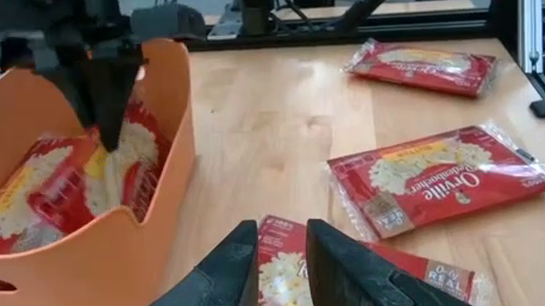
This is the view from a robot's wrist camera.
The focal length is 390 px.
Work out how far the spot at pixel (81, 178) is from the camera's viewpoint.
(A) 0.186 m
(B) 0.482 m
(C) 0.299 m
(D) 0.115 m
(C)
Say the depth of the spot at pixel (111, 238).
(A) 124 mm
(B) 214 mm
(B)
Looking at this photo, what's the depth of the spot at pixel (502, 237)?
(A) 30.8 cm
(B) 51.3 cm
(A)
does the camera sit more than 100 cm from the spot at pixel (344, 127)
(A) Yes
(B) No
(B)
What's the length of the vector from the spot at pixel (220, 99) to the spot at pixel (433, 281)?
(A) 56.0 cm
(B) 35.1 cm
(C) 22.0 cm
(B)
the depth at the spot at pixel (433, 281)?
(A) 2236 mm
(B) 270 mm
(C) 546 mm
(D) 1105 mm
(B)
